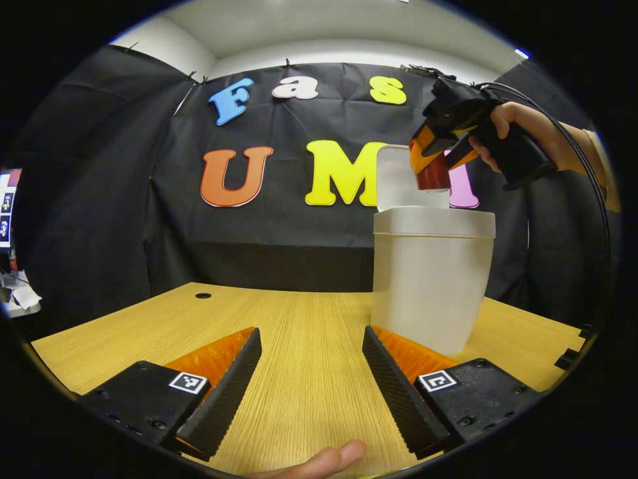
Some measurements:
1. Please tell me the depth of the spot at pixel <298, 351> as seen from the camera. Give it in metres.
approximately 0.320 metres
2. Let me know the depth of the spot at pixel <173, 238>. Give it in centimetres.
approximately 68.1 centimetres
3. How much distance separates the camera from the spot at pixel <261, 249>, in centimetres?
approximately 69.4 centimetres
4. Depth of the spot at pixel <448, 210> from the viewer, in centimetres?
approximately 24.6 centimetres
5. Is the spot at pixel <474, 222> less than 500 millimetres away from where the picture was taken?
yep
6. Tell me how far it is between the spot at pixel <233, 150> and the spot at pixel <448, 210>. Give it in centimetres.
approximately 78.0 centimetres
